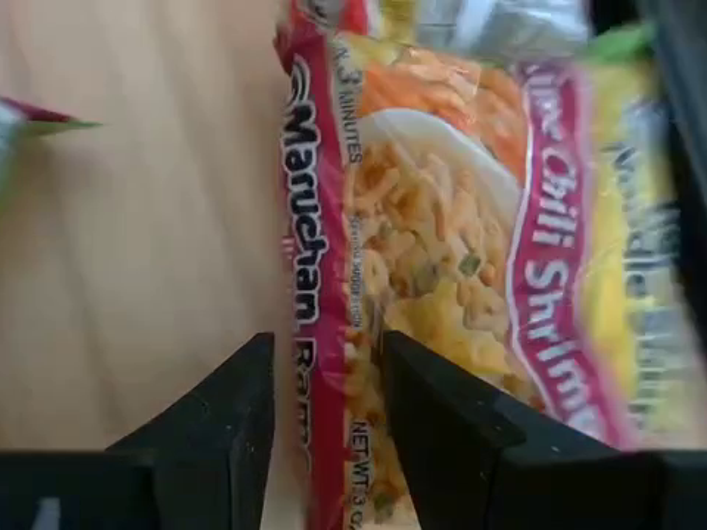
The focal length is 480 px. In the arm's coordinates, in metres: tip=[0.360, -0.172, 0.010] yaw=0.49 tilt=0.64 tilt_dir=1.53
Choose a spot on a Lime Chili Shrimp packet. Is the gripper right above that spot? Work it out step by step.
Lime Chili Shrimp packet: pixel (467, 221)
Where the gripper would land: (335, 349)
Gap right in the picture ≈ 0.031 m
Gap up in the picture ≈ 0.030 m
Picture right, in the arm's axes = (cos(yaw), sin(yaw)) = (cos(0.49), sin(0.49)) = (0.882, 0.471)
Picture up, in the arm's axes = (-sin(yaw), cos(yaw)) = (-0.471, 0.882)
Move = gap right × picture right + gap up × picture up = 0.031 × (0.882, 0.471) + 0.030 × (-0.471, 0.882) = (0.013, 0.041) m
Target = tip + move = (0.360, -0.172) + (0.013, 0.041) = (0.373, -0.131) m
Length of the move = √(0.013² + 0.041²) = 0.043 m
Lined up (within 0.02 m)? 0.043 ≥ 0.02, so no
